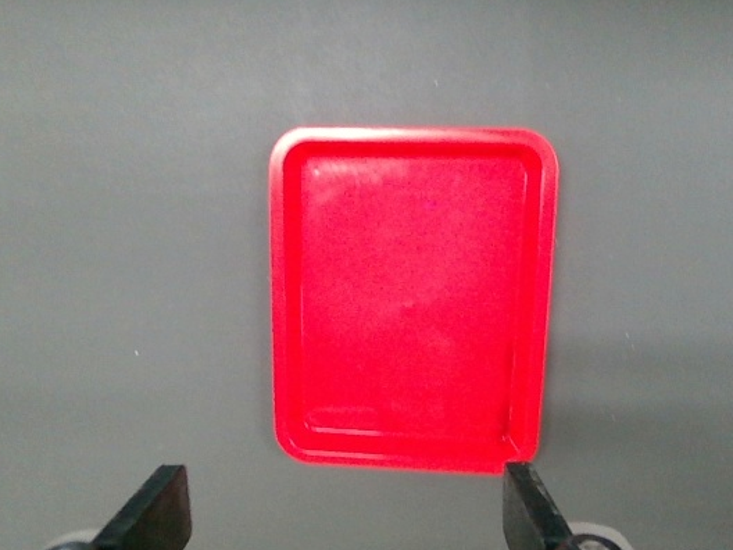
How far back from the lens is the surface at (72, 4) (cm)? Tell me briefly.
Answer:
Maybe 53.5 cm.
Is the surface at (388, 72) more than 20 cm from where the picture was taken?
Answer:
Yep.
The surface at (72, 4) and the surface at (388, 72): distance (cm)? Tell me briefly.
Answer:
Looks like 31.4 cm.
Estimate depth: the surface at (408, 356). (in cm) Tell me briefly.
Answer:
Approximately 54.5 cm.
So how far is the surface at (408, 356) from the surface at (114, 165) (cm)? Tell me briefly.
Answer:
Around 35.5 cm, point to point.
